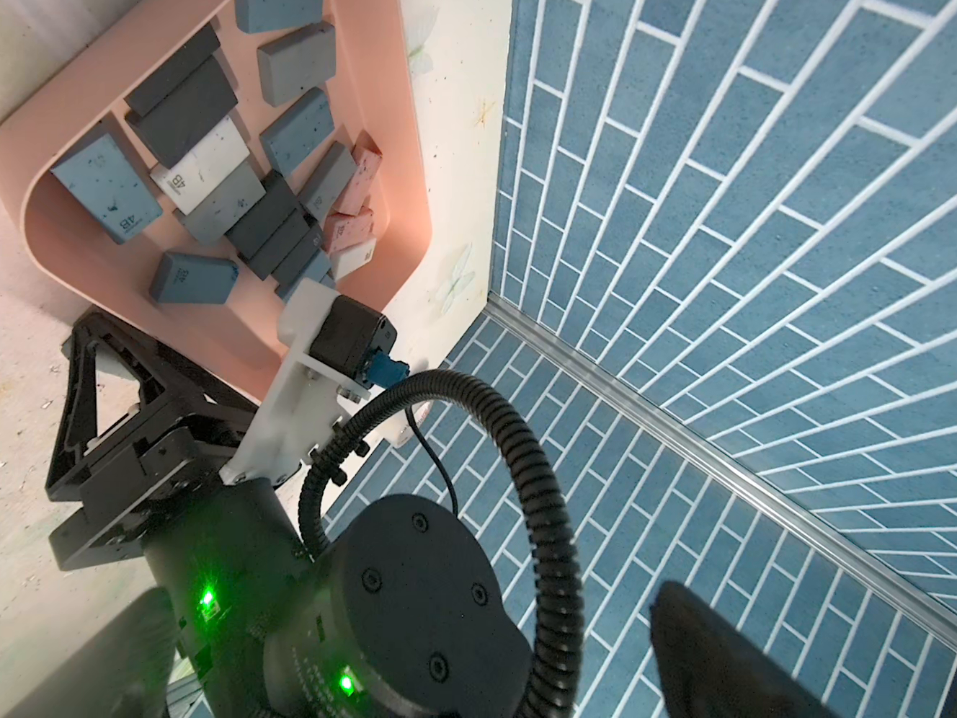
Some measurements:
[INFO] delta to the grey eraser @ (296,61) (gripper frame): 2in to the left / 3in up / 8in forward
